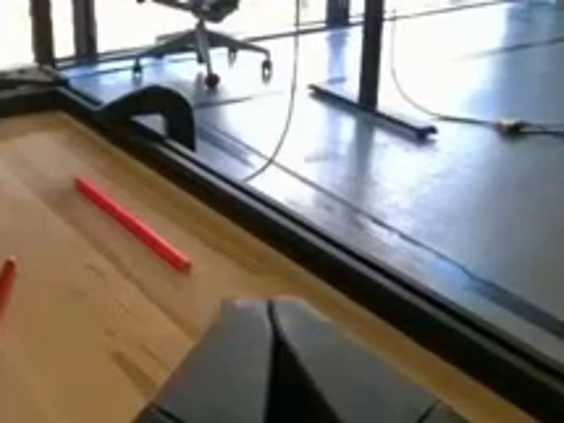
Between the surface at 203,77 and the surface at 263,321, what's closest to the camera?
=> Pretty sure it's the surface at 263,321.
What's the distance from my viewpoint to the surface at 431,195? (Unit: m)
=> Somewhere near 2.85 m.
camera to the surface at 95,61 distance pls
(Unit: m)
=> The depth is 3.93 m.
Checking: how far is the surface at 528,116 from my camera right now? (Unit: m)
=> Roughly 3.61 m.
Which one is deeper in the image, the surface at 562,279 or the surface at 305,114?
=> It would be the surface at 305,114.
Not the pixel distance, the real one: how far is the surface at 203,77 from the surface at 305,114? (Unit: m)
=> Straight line: 0.65 m.
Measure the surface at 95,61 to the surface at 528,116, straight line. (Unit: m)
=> Looks like 1.94 m.
